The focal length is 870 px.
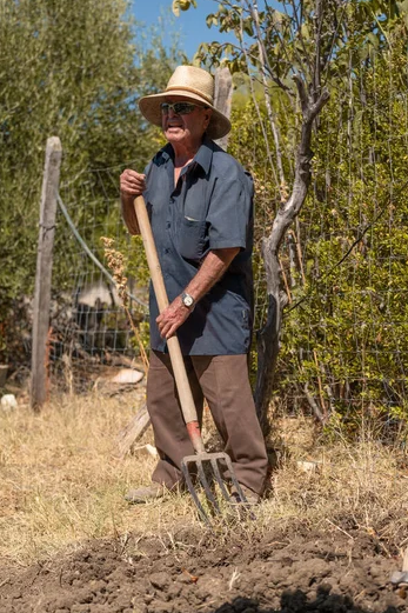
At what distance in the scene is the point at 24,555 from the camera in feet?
13.4

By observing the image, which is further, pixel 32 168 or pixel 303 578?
pixel 32 168

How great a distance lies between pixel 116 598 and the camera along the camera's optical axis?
3387mm

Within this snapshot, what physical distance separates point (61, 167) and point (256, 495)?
6575mm

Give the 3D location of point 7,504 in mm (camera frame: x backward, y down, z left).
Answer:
(-5072, 1145, 1138)

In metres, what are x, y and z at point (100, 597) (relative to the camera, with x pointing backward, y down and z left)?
(-3.44, 1.14, 0.41)

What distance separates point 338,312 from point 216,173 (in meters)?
1.33

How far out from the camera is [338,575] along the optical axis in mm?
3332

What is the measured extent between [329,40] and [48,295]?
378 centimetres

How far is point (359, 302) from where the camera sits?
513 centimetres

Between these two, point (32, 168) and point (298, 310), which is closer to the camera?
point (298, 310)

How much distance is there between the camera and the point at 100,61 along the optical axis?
452 inches

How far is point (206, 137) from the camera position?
476cm

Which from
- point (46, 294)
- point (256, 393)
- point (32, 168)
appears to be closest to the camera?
point (256, 393)

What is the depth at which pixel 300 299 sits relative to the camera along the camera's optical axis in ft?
17.8

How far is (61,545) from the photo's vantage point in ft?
13.4

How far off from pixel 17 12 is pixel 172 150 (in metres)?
6.78

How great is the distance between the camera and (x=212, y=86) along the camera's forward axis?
15.4 feet

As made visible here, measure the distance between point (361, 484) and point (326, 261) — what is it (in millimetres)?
1514

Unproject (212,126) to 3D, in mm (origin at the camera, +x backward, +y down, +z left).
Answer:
(-4800, -990, -45)

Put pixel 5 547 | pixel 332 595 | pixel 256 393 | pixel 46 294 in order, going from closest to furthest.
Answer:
1. pixel 332 595
2. pixel 5 547
3. pixel 256 393
4. pixel 46 294

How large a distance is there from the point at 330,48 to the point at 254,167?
5.10ft

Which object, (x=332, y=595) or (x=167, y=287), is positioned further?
(x=167, y=287)
